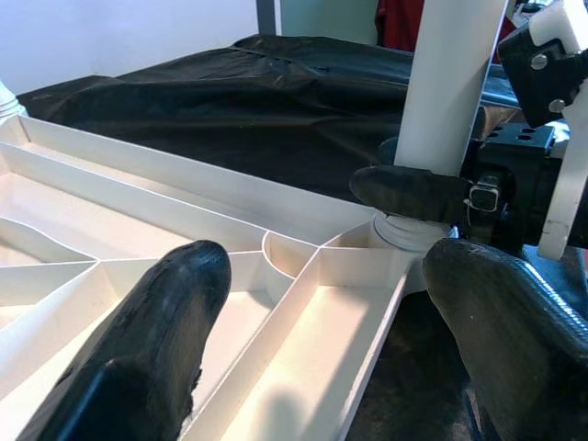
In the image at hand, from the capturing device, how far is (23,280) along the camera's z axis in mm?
202

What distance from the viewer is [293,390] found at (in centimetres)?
17.7

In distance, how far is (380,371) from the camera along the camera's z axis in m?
0.18

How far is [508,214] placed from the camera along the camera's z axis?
176 mm

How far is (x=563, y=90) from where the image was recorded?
0.14 meters

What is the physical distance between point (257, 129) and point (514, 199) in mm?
301

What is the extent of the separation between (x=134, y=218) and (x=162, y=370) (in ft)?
0.79

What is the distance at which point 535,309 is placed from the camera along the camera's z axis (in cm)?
6.5

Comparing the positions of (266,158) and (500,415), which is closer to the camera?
(500,415)

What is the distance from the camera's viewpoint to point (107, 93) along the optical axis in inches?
18.43

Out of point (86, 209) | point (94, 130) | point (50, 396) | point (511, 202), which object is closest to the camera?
point (50, 396)

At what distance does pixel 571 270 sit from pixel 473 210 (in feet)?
0.35

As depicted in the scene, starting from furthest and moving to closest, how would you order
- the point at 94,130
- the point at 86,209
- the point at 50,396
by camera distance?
the point at 94,130, the point at 86,209, the point at 50,396

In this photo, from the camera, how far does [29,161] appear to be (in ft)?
1.02

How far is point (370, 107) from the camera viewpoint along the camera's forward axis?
0.43 metres

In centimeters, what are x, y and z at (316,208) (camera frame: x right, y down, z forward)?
(1.3, -0.9, 26.2)

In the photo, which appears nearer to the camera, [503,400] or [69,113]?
[503,400]

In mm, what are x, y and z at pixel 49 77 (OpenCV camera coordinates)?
(-378, -218, 565)

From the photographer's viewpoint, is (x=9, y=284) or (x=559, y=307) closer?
(x=559, y=307)

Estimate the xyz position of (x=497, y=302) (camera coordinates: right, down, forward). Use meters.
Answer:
(0.038, 0.016, 0.071)

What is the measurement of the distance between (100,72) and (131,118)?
26.4cm

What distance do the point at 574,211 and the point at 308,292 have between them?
0.434ft

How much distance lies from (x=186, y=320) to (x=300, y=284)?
13.3 cm
